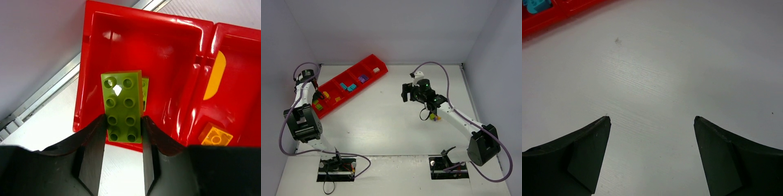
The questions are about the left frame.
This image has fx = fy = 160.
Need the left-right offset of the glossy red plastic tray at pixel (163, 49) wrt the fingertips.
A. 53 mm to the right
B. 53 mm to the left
A
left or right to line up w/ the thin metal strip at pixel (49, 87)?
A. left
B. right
A
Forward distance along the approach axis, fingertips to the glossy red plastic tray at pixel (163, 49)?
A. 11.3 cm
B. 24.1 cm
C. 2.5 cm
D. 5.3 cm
A
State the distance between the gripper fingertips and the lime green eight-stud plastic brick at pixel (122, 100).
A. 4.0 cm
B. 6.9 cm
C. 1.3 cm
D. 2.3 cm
D
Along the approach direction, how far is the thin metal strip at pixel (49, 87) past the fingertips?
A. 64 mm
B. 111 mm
B
